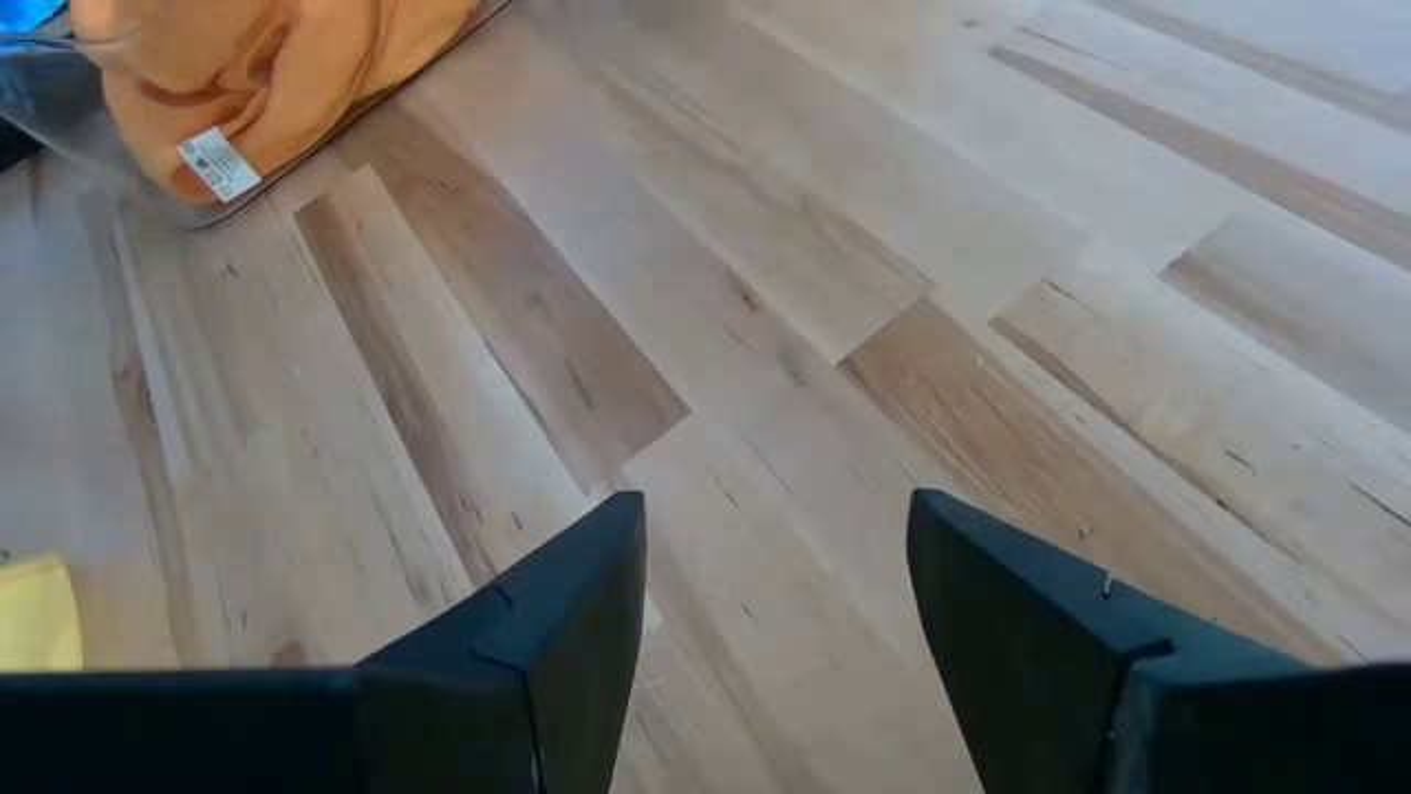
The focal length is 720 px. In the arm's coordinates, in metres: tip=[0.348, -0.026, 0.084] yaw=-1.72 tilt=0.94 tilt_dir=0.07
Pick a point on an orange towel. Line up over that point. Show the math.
Orange towel: pixel (252, 67)
Where the gripper would land: (864, 653)
Offset right in the picture ≈ -0.250 m
Offset up in the picture ≈ 0.263 m
Picture right, in the arm's axes = (cos(yaw), sin(yaw)) = (cos(-1.72), sin(-1.72)) = (-0.149, -0.989)
Picture up, in the arm's axes = (-sin(yaw), cos(yaw)) = (0.989, -0.149)
Move = offset right * picture right + offset up * picture up = -0.250 * (-0.149, -0.989) + 0.263 * (0.989, -0.149) = (0.297, 0.208) m
Goal = tip + move = (0.348, -0.026) + (0.297, 0.208) = (0.645, 0.182) m
Distance to move = sqrt(0.297^2 + 0.208^2) = 0.363 m
Already lined up (within 0.02 m)? 0.363 >= 0.02, so no
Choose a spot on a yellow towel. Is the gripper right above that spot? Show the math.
Yellow towel: pixel (40, 640)
Where the gripper would land: (864, 653)
Offset right in the picture ≈ -0.264 m
Offset up in the picture ≈ 0.012 m
Picture right, in the arm's axes = (cos(yaw), sin(yaw)) = (cos(-1.72), sin(-1.72)) = (-0.149, -0.989)
Picture up, in the arm's axes = (-sin(yaw), cos(yaw)) = (0.989, -0.149)
Move = offset right * picture right + offset up * picture up = -0.264 * (-0.149, -0.989) + 0.012 * (0.989, -0.149) = (0.051, 0.259) m
Goal = tip + move = (0.348, -0.026) + (0.051, 0.259) = (0.399, 0.233) m
Distance to move = sqrt(0.051^2 + 0.259^2) = 0.264 m
Lined up (within 0.02 m)? 0.264 >= 0.02, so no
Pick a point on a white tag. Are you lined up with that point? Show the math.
White tag: pixel (212, 157)
Where the gripper would land: (864, 653)
Offset right in the picture ≈ -0.278 m
Offset up in the picture ≈ 0.231 m
Picture right, in the arm's axes = (cos(yaw), sin(yaw)) = (cos(-1.72), sin(-1.72)) = (-0.149, -0.989)
Picture up, in the arm's axes = (-sin(yaw), cos(yaw)) = (0.989, -0.149)
Move = offset right * picture right + offset up * picture up = -0.278 * (-0.149, -0.989) + 0.231 * (0.989, -0.149) = (0.270, 0.241) m
Goal = tip + move = (0.348, -0.026) + (0.270, 0.241) = (0.618, 0.215) m
Distance to move = sqrt(0.270^2 + 0.241^2) = 0.362 m
Lined up (within 0.02 m)? 0.362 >= 0.02, so no
